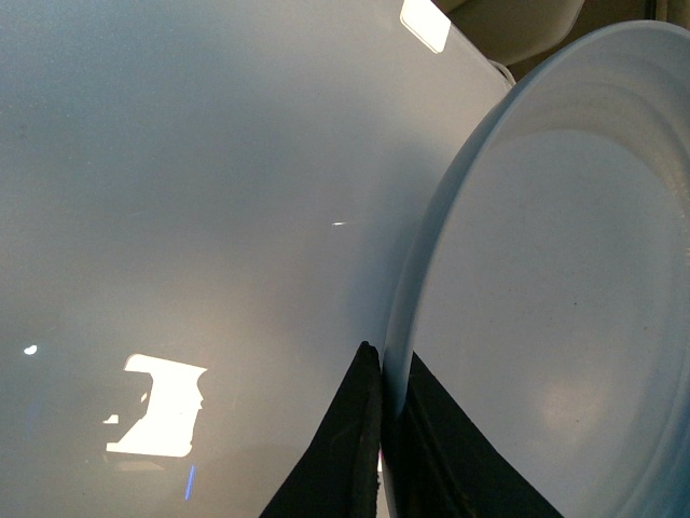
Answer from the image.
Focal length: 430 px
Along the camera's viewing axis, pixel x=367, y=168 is 448 mm out.
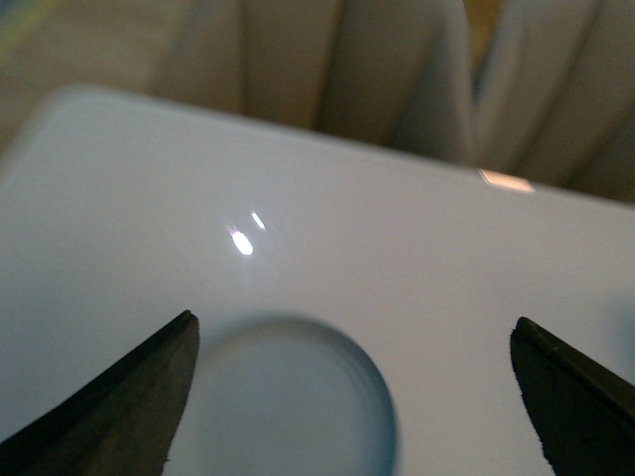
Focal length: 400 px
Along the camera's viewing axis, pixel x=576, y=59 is 641 mm out.
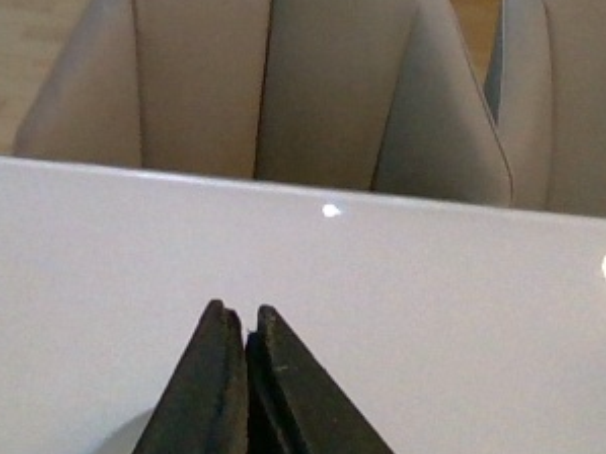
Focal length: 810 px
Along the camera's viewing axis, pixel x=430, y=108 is 811 mm out.
